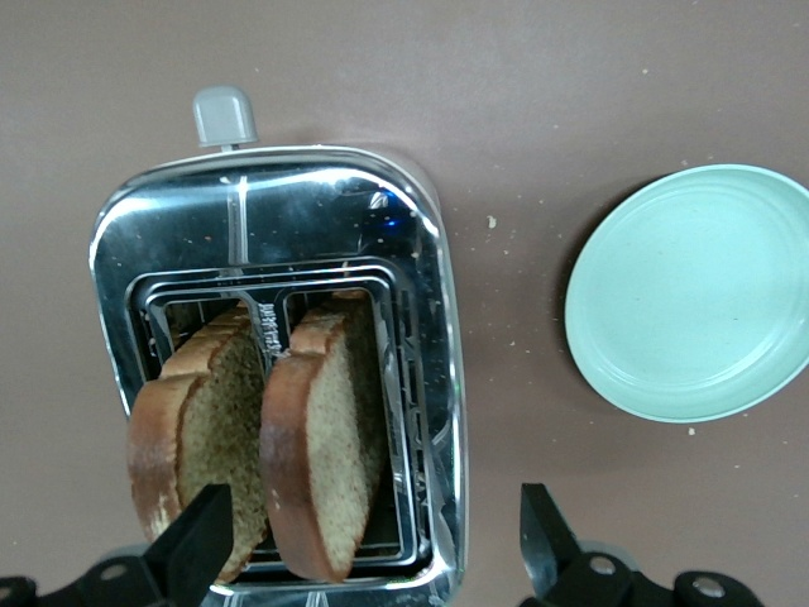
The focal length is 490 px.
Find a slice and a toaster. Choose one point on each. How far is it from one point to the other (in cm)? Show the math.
Slice: at (324, 433), depth ≈ 18.9 cm
Toaster: at (268, 230), depth ≈ 18.9 cm
Gap in the image plane ≈ 8.1 cm
Depth gap = 18.9 − 18.9 = 0.0 cm
Straight-line distance = √(gap in the image plane² + depth gap²) = √(8.1² + 0.0²) = 8.1 cm
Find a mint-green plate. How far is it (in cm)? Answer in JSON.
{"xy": [687, 306], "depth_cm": 37.9}
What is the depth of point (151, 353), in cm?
20.9
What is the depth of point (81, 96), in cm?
34.4
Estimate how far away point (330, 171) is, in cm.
18.3
